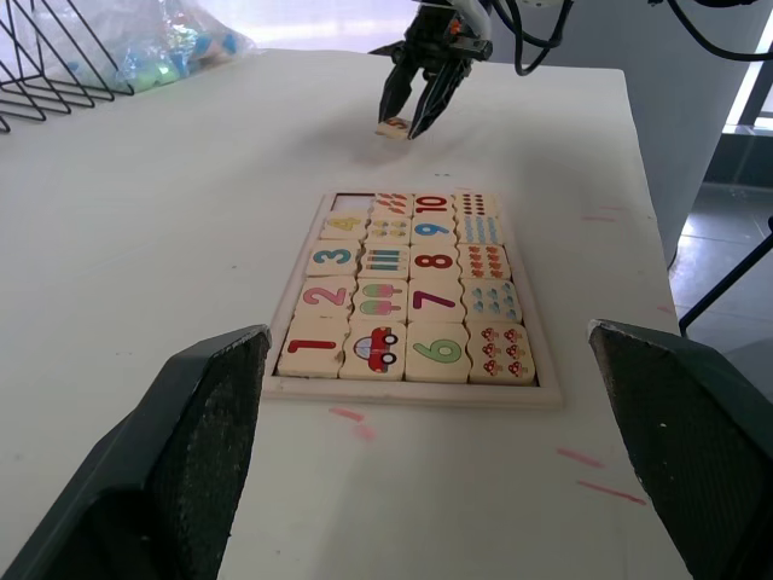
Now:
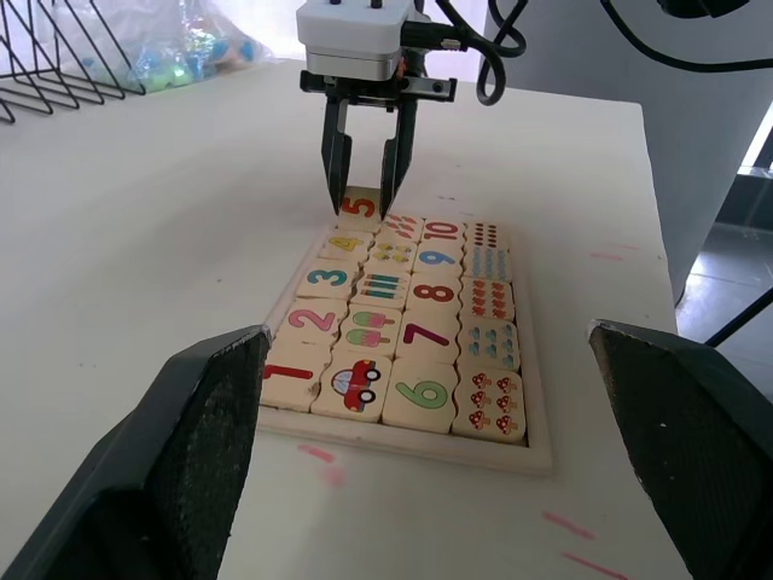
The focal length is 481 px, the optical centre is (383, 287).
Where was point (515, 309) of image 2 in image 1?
[510, 269]
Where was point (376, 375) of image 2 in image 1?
[393, 339]
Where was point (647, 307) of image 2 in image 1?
[639, 261]
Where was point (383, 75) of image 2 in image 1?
moved
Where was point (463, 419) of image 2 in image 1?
[478, 369]
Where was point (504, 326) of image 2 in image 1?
[503, 285]
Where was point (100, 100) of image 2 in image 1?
[91, 104]
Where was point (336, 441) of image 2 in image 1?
[362, 400]
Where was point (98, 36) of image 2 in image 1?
[82, 39]
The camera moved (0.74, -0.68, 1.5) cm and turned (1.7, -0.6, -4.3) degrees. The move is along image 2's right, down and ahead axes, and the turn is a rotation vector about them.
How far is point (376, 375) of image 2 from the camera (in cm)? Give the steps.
In image 1: (393, 339)
Lens distortion: small
Without the rotation = (393, 339) rotated by (-1.7, 0.6, 4.3) degrees = (394, 354)
Parallax in y = 354 - 375 = -21 px
Pixels from centre = 354 - 287 = 67 px
Depth = (focal length * move down - pixels from centre * move ahead) / parallax = (481 * (-0.68) - 67 * 1.5) / (-21) = (-327.08 - 100.5) / (-21) = -427.58 / (-21) = 20.4 cm
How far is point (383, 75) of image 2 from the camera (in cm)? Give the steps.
In image 1: it moved, so can't triangulate
Estimated depth: about 23.4 cm
